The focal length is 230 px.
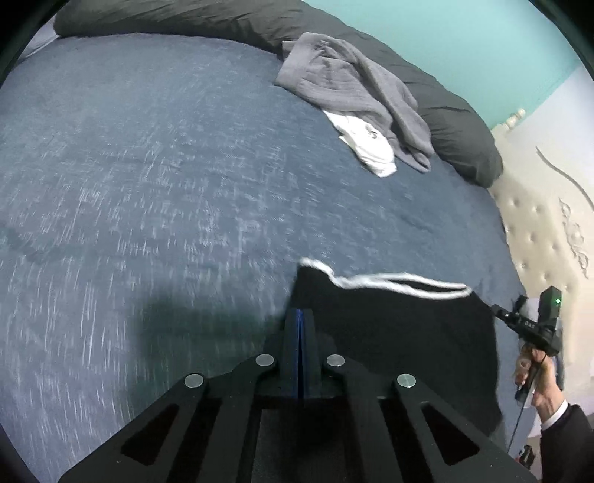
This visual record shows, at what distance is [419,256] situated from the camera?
301mm

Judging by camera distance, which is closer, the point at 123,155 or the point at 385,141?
the point at 123,155

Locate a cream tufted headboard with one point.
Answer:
(538, 223)

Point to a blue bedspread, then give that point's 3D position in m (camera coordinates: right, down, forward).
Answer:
[149, 186], at (-0.117, -0.052, 0.148)

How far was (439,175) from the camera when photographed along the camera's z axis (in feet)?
1.863

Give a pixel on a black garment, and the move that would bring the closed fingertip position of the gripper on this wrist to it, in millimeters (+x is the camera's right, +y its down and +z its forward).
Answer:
(389, 335), offset (79, 35, 44)

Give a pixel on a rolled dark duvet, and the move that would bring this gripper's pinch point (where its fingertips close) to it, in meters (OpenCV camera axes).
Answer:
(456, 122), offset (0.567, -0.498, 0.437)

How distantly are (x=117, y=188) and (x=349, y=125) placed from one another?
0.363m

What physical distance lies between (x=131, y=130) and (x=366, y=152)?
1.071 feet

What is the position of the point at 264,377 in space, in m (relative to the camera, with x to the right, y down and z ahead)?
(-0.012, 0.045, 0.073)

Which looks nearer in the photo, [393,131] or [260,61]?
[260,61]

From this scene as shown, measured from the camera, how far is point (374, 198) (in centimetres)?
30.0

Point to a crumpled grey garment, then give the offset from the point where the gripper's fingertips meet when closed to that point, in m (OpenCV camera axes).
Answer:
(352, 85), offset (0.105, -0.350, 0.208)

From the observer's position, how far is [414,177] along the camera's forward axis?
0.441 meters

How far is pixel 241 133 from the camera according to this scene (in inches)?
8.81

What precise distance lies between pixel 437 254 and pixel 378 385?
1.150ft

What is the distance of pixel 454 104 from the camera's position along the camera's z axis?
0.564m

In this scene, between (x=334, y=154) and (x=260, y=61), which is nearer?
(x=334, y=154)

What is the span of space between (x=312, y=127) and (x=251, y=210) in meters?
0.205

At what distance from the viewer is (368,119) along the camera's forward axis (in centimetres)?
36.4

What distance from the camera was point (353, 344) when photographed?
15.9 cm

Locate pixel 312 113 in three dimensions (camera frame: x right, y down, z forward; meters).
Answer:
(0.025, -0.233, 0.331)
